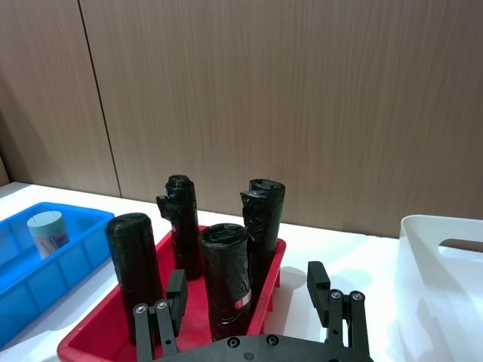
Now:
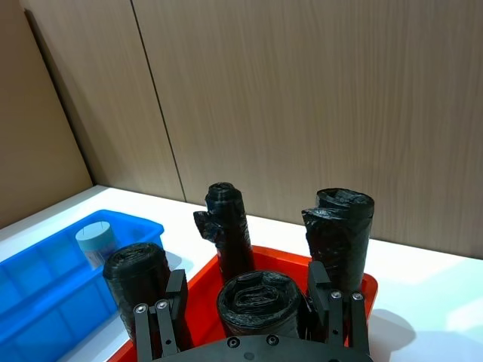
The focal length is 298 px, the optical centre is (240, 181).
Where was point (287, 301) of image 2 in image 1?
[240, 236]
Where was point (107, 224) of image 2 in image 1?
[59, 213]
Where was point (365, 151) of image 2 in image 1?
[277, 156]
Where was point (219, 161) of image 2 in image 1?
[158, 160]
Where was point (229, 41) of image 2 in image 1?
[176, 62]
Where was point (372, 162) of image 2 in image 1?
[282, 165]
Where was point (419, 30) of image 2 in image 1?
[312, 79]
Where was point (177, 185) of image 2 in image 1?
[114, 181]
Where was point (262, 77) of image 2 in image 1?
[202, 94]
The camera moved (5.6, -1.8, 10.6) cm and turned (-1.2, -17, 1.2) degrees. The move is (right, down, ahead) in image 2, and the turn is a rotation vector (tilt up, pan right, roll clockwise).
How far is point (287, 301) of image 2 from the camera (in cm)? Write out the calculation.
Same point in image 1: (240, 236)
Lens distortion: small
Without the rotation = (240, 236) rotated by (1.2, 17, -1.2) degrees = (332, 231)
Parallax in y = 231 - 301 = -70 px
Pixels from centre = 231 - 181 = 50 px
Depth = (focal length · move down - pixels from centre · move ahead) / parallax = (298 · (-1.8) - 50 · 10.6) / (-70) = (-536.4 - 530) / (-70) = -1066.4 / (-70) = 15.2 cm
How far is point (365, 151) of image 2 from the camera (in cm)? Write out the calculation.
Same point in image 1: (277, 156)
Lens distortion: small
Without the rotation = (277, 156) rotated by (1.2, 17, -1.2) degrees = (373, 145)
Parallax in x = 373 - 365 = 8 px, too small to triangulate
Depth by eye ≈ 38.9 cm
